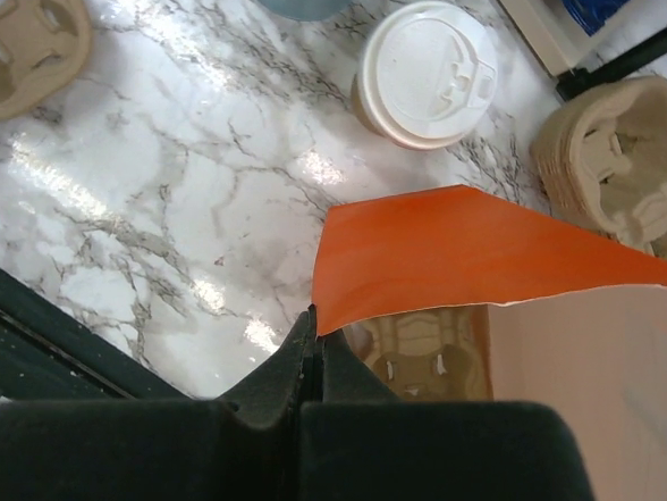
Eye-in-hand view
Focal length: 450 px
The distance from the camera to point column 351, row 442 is 32 mm.
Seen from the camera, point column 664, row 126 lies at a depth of 340 mm.
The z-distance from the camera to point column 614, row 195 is 364 mm.
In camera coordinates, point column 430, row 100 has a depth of 276 mm.
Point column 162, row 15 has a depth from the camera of 325 mm.
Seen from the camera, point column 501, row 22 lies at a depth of 377 mm.
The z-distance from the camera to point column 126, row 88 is 329 mm.
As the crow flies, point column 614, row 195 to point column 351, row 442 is 409 mm.
